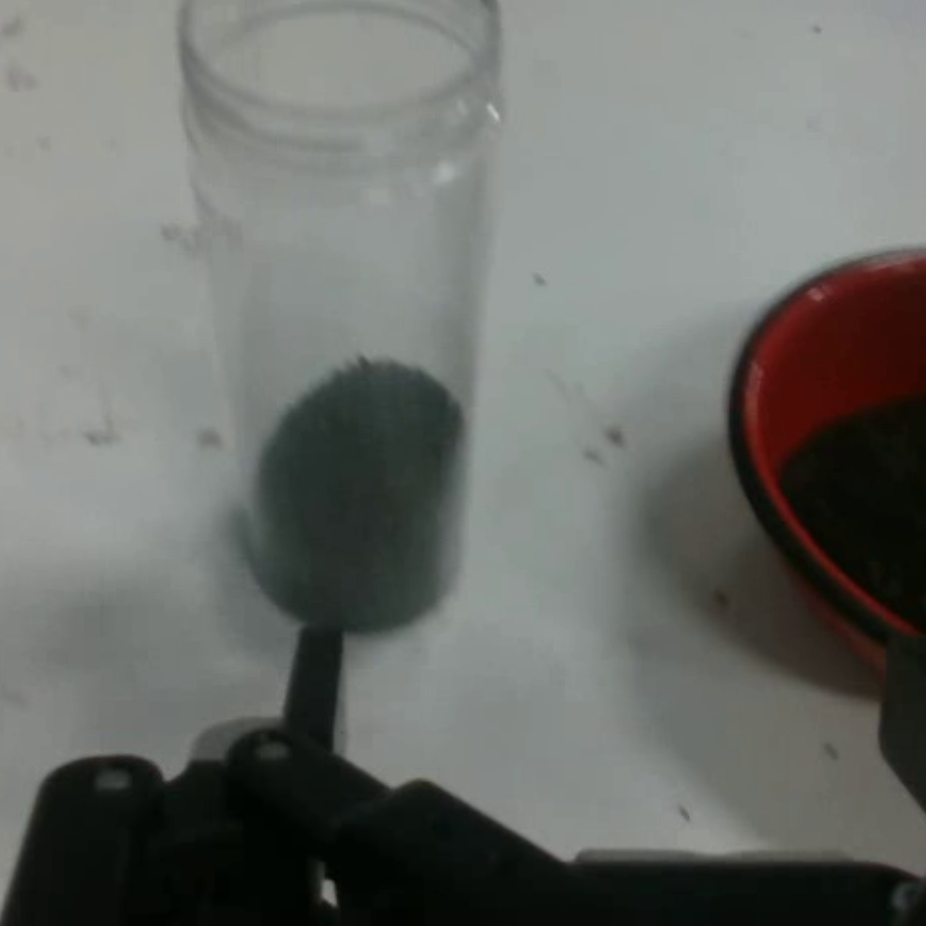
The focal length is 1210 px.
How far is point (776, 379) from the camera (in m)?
0.341
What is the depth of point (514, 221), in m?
0.455
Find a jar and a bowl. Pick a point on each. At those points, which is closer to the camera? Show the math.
Jar: at (347, 305), depth ≈ 24.4 cm
Bowl: at (906, 468), depth ≈ 35.3 cm
Compare the depths: 24.4 < 35.3
Closer to the camera: jar
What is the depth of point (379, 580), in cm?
32.6
